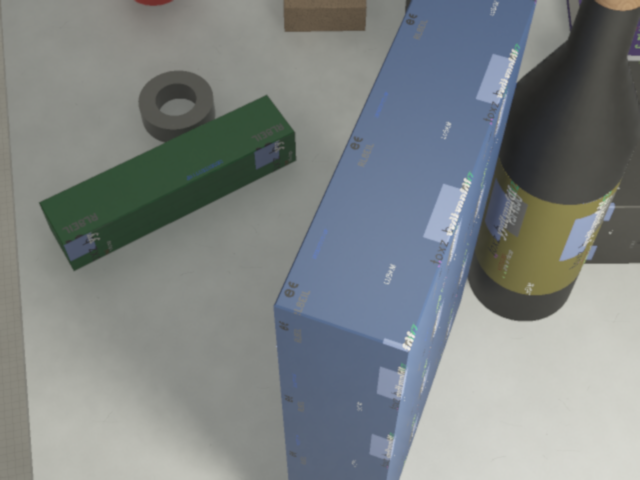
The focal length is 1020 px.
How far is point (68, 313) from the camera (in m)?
0.720
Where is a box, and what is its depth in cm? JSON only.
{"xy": [169, 181], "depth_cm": 73.2}
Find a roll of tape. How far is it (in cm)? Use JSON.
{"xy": [168, 92], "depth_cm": 80.9}
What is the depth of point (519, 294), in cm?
68.4
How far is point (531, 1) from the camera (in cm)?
46.7
